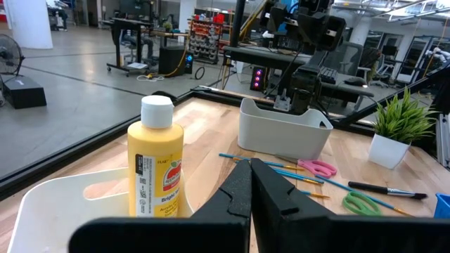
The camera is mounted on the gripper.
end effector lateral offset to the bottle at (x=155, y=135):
6.9cm left.
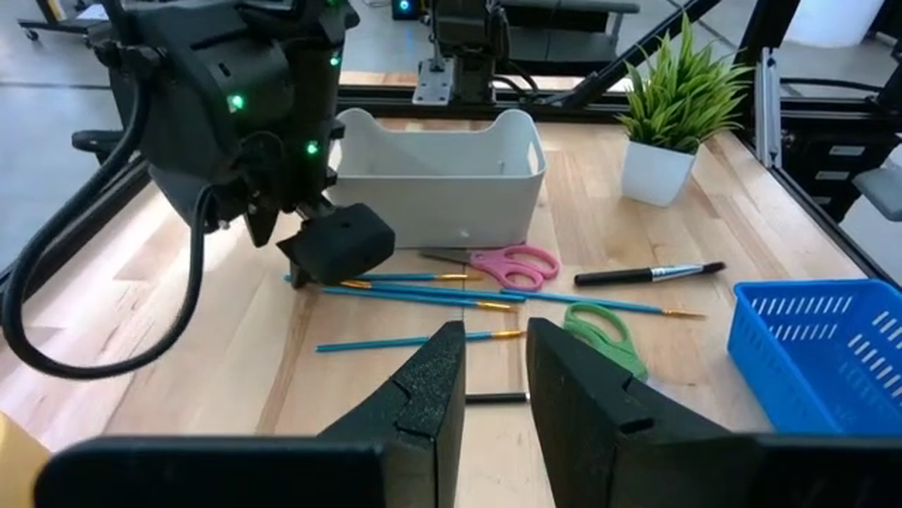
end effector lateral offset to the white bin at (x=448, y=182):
1.6cm left.
